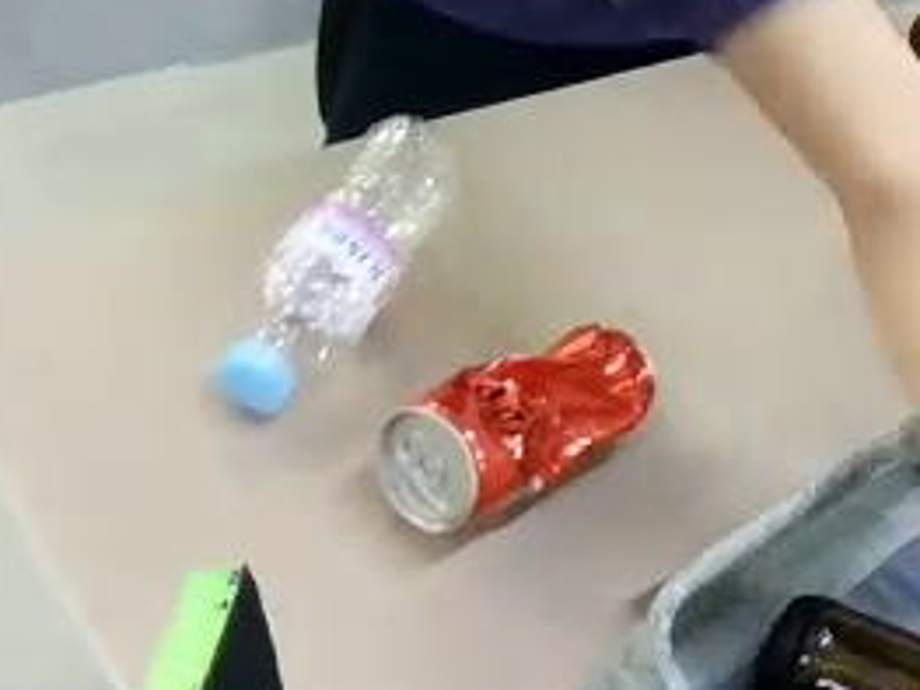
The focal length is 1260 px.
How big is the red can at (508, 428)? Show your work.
Actual size ≈ 13.3 cm
Opposite edges: (386, 503), (639, 348)
Size in pixels = sqrt((639 - 386)^2 + (503 - 348)^2) = 297 px
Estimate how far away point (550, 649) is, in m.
0.488
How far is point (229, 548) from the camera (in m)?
0.485
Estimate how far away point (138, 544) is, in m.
0.475
